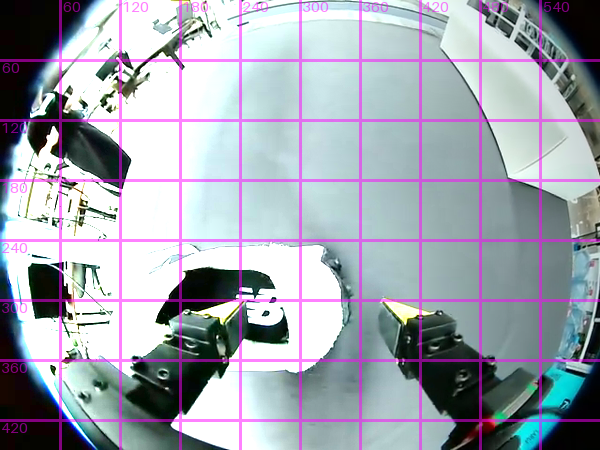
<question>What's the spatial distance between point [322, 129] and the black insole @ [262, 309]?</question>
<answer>Roughly 7.9 inches</answer>
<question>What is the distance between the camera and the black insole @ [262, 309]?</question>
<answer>Roughly 5.4 inches</answer>
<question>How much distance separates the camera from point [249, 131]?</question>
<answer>Roughly 8.8 inches</answer>
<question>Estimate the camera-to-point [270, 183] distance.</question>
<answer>Roughly 8.1 inches</answer>
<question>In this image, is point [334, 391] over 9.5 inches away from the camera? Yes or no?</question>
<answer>No</answer>
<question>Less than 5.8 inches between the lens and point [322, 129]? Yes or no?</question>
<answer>No</answer>
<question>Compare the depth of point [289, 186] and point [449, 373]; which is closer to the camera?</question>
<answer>Point [449, 373]</answer>
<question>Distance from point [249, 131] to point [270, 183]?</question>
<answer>Roughly 3.4 inches</answer>
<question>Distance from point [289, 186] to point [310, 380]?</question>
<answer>Roughly 8.3 inches</answer>
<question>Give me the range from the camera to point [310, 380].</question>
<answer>Roughly 6.5 inches</answer>
